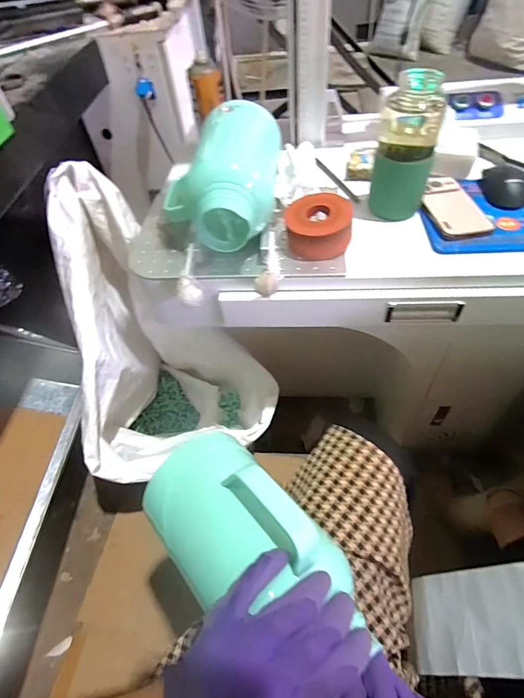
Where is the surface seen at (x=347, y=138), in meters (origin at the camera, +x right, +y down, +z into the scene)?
(0.188, -0.461, 0.826)

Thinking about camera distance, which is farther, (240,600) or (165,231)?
(165,231)

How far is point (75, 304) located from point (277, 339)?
0.60 meters

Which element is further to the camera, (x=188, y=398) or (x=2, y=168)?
(x=188, y=398)

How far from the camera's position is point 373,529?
0.41 metres

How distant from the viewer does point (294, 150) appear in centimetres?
61.9

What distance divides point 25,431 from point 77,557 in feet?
1.03

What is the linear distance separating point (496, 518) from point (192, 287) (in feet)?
2.33

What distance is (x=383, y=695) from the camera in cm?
27.0

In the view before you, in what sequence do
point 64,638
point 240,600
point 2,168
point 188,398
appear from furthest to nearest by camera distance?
1. point 188,398
2. point 64,638
3. point 2,168
4. point 240,600

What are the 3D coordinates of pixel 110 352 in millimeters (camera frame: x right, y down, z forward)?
(-330, 7, 821)

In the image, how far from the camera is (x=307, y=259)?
1.879 ft

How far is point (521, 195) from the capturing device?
597 millimetres

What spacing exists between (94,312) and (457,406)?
80.7 centimetres

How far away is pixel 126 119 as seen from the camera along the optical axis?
4.294ft

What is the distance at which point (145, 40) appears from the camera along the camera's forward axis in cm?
113.2

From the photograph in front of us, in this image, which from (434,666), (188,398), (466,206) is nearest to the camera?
(434,666)

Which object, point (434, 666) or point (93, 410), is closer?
point (434, 666)

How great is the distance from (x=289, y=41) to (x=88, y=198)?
0.58 m

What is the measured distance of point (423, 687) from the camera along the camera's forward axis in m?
0.53

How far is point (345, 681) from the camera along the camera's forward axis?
0.873 ft

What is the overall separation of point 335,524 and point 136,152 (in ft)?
4.77

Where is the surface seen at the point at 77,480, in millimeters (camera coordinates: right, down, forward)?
(-464, 332, 948)
